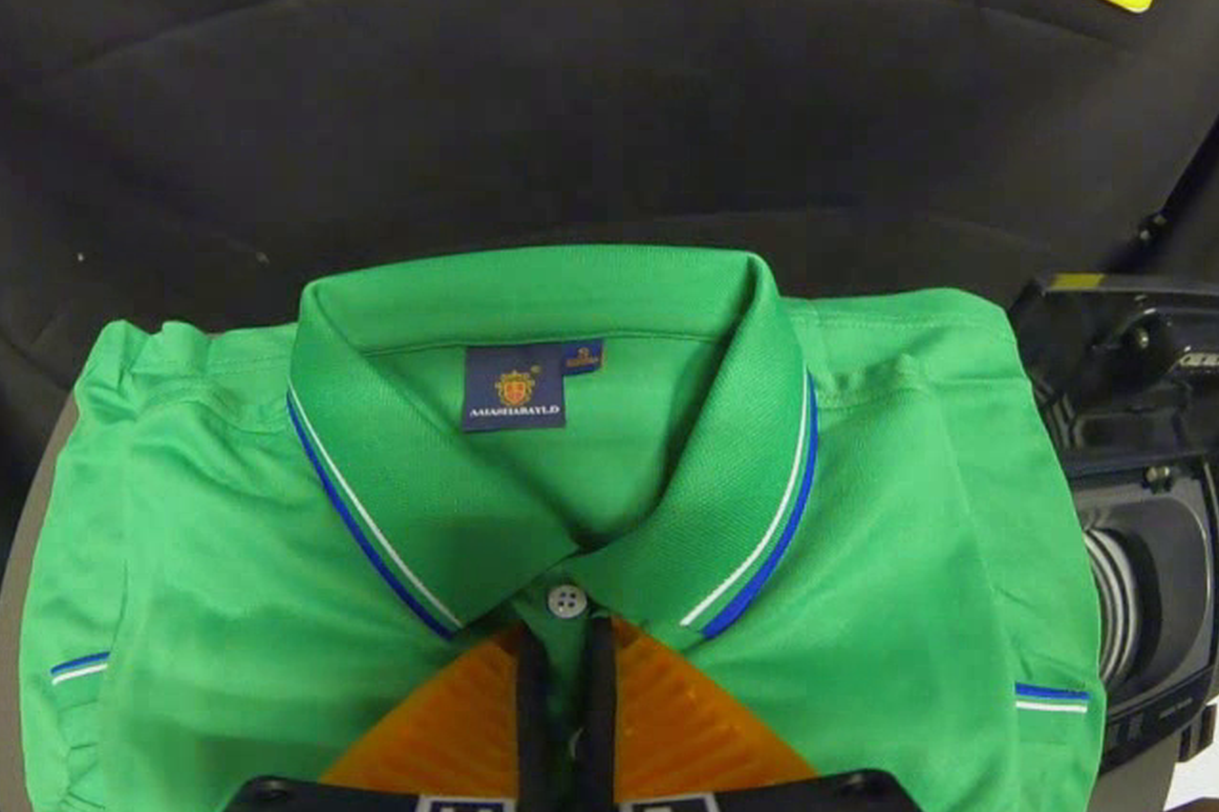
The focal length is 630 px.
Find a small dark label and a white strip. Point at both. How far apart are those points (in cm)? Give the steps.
Small dark label: pixel (514, 371), depth ≈ 17.0 cm
White strip: pixel (320, 451), depth ≈ 16.0 cm
Difference across the image ≈ 5.9 cm
Depth difference = 17.0 - 16.0 = 1.0 cm
Distance = √(difference across the image² + depth difference²) = √(5.9² + 1.0²) = 6.0 cm
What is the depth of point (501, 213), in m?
0.672
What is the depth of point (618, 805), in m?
0.068
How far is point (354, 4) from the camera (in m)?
0.424
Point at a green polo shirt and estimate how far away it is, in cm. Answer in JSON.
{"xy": [786, 490], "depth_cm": 14.3}
